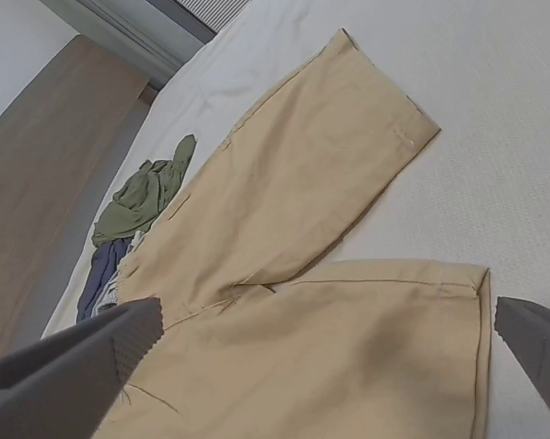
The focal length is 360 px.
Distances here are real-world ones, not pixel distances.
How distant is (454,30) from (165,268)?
0.41 meters

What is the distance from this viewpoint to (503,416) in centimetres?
12.2

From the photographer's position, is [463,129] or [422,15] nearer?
[463,129]

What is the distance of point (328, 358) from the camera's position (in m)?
0.20

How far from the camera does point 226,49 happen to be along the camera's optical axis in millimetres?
917

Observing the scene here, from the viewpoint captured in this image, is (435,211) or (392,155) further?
(392,155)

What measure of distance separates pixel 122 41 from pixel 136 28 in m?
0.09

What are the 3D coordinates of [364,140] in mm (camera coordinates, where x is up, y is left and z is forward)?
(60, -69, 268)

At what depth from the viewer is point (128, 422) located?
0.38 m

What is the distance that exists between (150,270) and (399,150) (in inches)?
13.96

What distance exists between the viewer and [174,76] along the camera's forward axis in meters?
1.45

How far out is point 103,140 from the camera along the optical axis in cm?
132.1

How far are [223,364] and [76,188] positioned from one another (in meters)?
1.16

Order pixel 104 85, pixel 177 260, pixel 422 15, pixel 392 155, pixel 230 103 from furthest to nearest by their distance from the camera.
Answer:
1. pixel 104 85
2. pixel 230 103
3. pixel 177 260
4. pixel 422 15
5. pixel 392 155

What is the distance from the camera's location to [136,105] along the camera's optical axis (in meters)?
1.50

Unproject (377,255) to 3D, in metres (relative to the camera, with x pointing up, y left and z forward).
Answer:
(-0.023, -0.061, 0.214)

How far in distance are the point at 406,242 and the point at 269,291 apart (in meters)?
0.12

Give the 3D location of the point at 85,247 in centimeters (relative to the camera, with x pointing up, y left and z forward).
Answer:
(-10.6, 58.1, 107.2)

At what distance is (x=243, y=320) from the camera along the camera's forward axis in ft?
0.90

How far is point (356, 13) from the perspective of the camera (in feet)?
1.27

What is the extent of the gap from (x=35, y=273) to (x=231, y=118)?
0.91 m

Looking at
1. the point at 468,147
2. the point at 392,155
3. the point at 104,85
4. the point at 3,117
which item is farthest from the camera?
the point at 104,85

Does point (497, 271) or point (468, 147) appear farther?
point (468, 147)
